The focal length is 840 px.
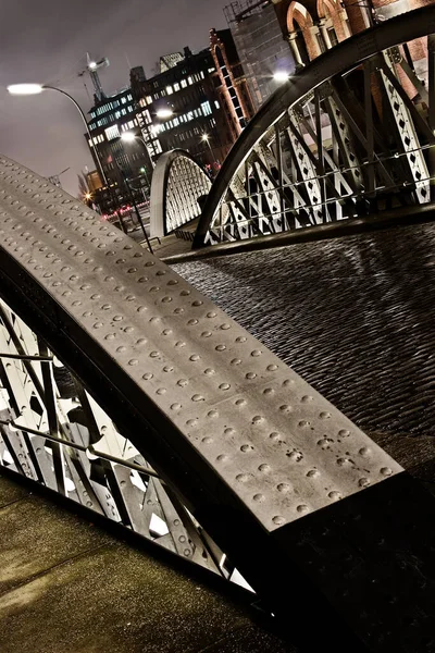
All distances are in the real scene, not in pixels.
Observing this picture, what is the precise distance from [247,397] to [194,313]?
1.67 feet

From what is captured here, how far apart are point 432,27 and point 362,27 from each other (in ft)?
98.9

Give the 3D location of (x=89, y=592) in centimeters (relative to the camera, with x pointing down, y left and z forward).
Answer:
(120, 58, 379)

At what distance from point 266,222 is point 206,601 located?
24.6m

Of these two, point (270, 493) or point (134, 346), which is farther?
point (134, 346)

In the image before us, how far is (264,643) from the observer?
2.84 m

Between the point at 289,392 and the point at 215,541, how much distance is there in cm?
53

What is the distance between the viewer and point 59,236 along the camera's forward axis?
376 cm

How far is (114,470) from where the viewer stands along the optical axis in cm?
416

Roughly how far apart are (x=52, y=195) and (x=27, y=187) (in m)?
0.21

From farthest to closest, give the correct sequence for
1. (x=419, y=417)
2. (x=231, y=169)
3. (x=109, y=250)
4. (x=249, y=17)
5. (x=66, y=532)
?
(x=249, y=17) > (x=231, y=169) > (x=419, y=417) > (x=66, y=532) > (x=109, y=250)

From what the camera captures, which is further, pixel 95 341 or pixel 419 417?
pixel 419 417

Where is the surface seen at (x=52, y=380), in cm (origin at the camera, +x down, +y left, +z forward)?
(29, 88, 447)

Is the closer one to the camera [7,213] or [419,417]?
[7,213]

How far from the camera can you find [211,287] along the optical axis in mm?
13828

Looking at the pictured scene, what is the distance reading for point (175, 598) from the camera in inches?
135

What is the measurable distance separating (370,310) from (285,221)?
13.5m

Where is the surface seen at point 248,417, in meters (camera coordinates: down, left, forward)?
(0.29, -0.10, 2.69)

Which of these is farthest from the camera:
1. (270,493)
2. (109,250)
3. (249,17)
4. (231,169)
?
(249,17)

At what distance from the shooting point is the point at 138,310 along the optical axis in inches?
126

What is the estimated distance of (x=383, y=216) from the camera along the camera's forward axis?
13.8m

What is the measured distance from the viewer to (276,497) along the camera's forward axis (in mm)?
2441

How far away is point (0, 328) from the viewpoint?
5.75 meters
